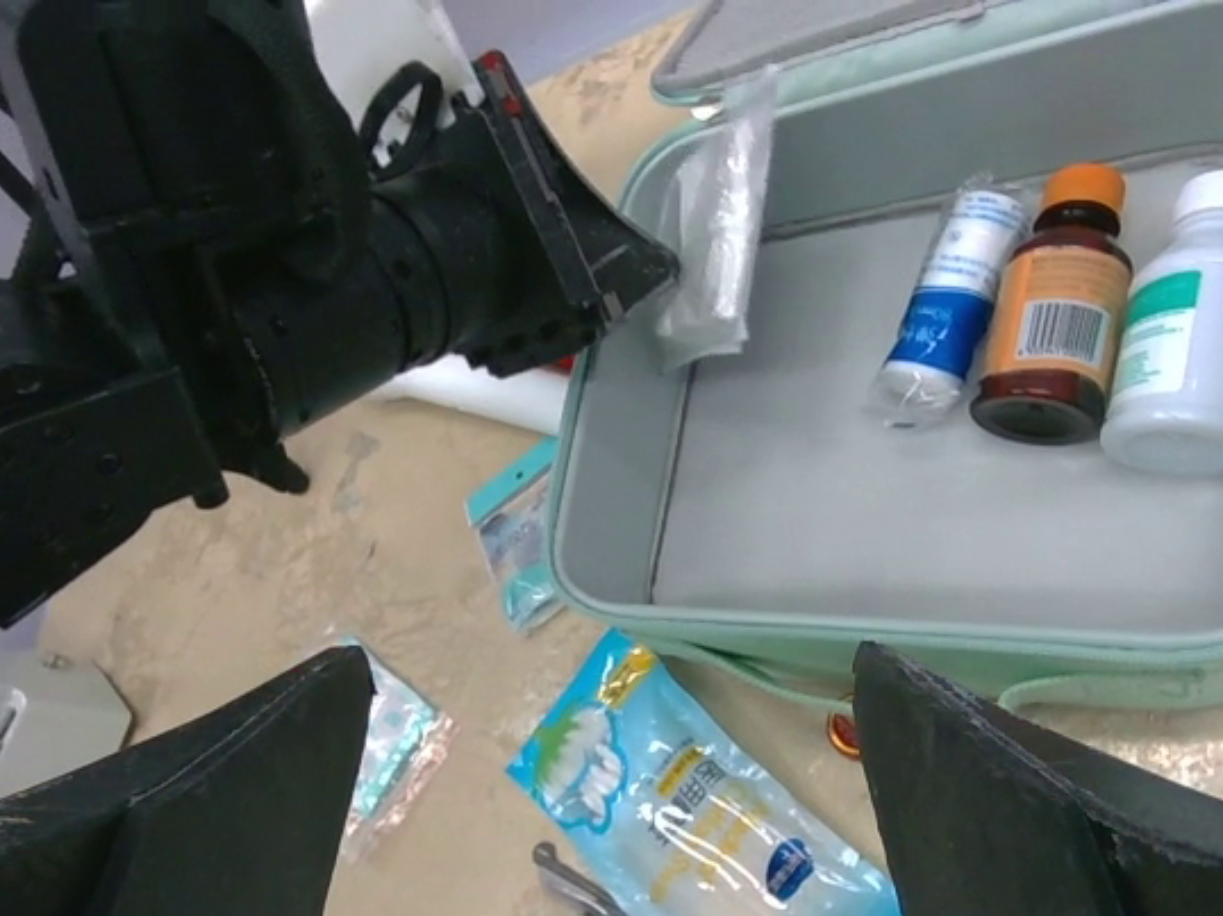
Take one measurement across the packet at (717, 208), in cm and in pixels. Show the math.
Physical size ≈ 11.3 cm
Endpoints: (698, 357), (733, 86)
Size in the image = √((733 − 698)² + (357 − 86)²) = 273 px
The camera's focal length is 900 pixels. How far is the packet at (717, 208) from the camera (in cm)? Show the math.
Distance from the camera = focal length × physical size ÷ size in the image = 900 × 11.3 ÷ 273 = 37.3 cm
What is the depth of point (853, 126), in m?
0.364
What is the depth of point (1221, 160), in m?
0.336
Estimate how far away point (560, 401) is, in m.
0.456
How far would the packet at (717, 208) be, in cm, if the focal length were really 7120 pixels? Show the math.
Distance from the camera = focal length × physical size ÷ size in the image = 7120 × 11.3 ÷ 273 = 294.7 cm
